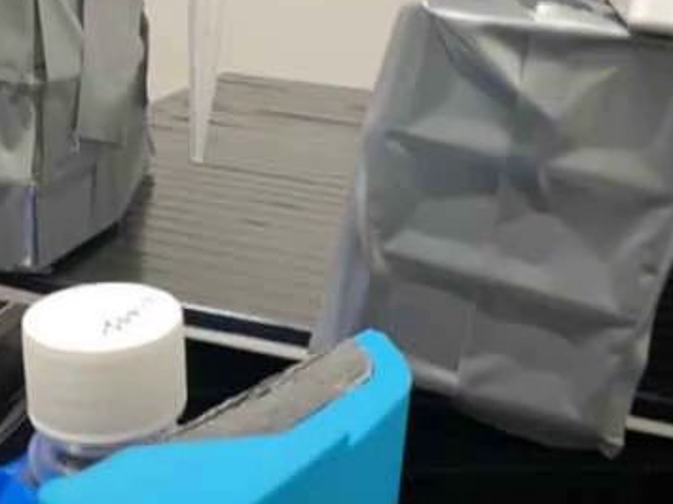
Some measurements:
**the white ribbed screw cap, width
In centimeters, please.**
3.7

**From the camera, how far is the white ribbed screw cap in centimeters?**
18.9

